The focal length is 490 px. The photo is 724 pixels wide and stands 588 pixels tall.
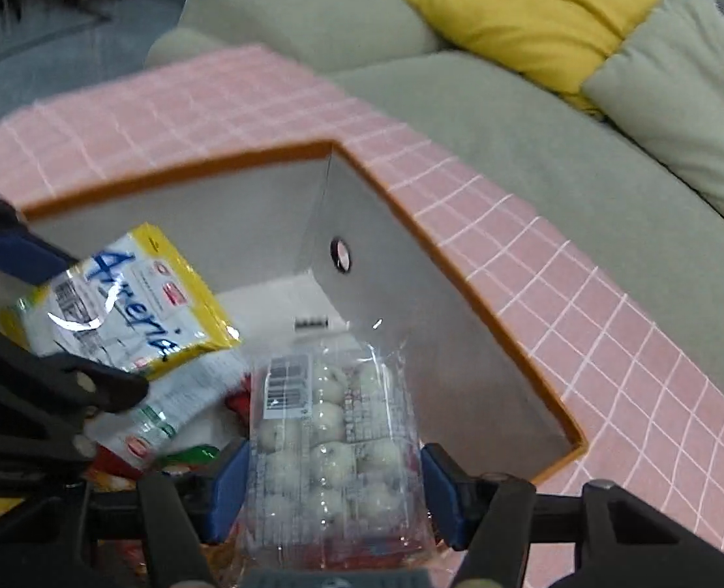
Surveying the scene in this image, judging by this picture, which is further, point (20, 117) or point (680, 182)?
point (680, 182)

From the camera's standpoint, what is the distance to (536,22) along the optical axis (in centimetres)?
71.3

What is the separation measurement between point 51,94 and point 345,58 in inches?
44.32

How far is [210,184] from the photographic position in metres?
0.249

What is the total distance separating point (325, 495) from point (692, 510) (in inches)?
13.02

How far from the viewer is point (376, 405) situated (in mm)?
138

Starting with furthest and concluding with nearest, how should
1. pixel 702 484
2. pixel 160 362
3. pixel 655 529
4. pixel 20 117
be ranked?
pixel 20 117 → pixel 702 484 → pixel 160 362 → pixel 655 529

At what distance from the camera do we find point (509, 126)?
604 millimetres

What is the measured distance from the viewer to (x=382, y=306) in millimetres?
281

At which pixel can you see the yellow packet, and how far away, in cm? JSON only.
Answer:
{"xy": [128, 302], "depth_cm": 17.4}

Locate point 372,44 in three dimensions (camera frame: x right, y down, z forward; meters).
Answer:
(0.020, -0.402, 0.714)

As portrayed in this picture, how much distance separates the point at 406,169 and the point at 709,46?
2.160 feet

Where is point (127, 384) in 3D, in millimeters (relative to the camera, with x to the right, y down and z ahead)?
(-79, 29, 149)

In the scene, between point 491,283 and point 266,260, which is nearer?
point 266,260

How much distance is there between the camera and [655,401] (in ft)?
1.139

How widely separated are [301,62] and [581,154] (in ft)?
1.315

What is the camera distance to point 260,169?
0.261 m

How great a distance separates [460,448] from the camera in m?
0.246
